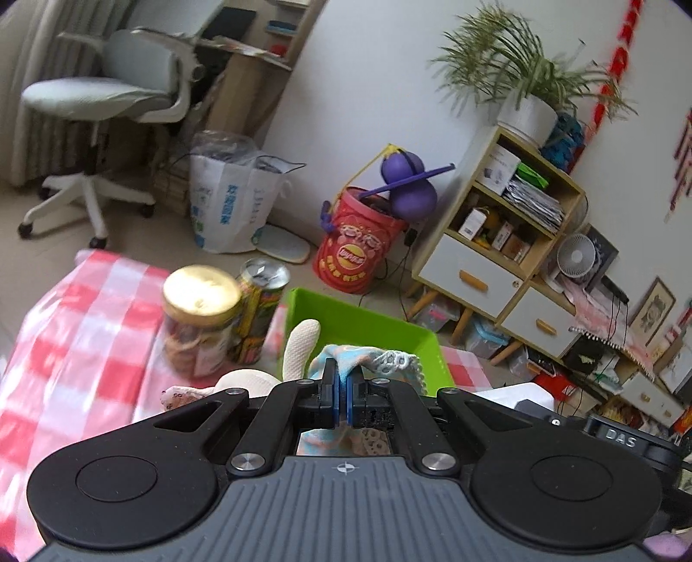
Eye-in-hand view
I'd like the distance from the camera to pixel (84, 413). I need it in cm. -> 23.2 centimetres
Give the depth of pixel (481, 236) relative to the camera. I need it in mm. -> 1072 millimetres
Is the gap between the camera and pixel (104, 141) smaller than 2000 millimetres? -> Yep
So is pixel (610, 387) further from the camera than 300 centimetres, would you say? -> Nope
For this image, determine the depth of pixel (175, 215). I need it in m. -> 1.153 metres
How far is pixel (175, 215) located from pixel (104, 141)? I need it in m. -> 0.582 metres
